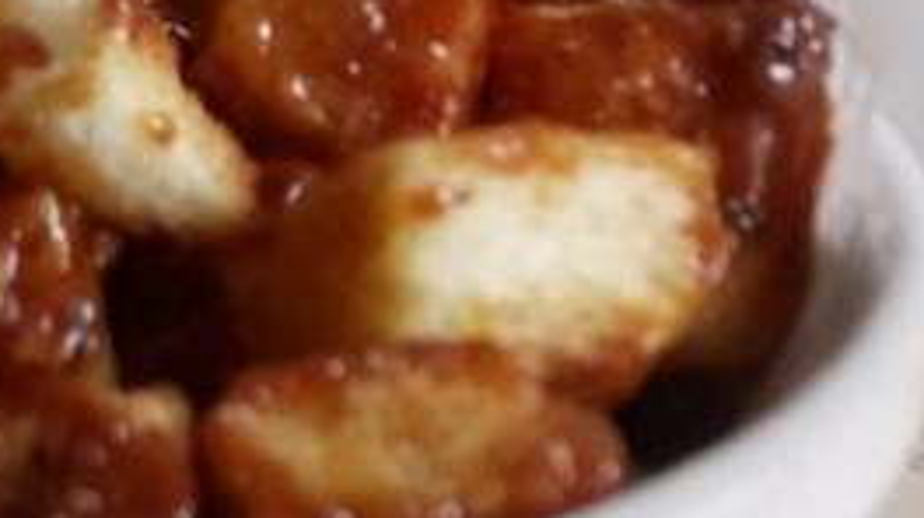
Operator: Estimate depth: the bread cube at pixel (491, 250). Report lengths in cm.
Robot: It's roughly 20.3 cm from the lens.
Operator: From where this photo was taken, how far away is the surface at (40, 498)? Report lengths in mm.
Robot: 196 mm, roughly.
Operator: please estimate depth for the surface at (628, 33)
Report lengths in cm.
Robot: Looks like 21.3 cm.
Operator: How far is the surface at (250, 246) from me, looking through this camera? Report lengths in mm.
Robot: I'd say 208 mm.
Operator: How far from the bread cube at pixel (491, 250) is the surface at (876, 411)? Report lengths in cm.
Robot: roughly 2.1 cm
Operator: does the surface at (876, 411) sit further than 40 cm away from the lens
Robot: no
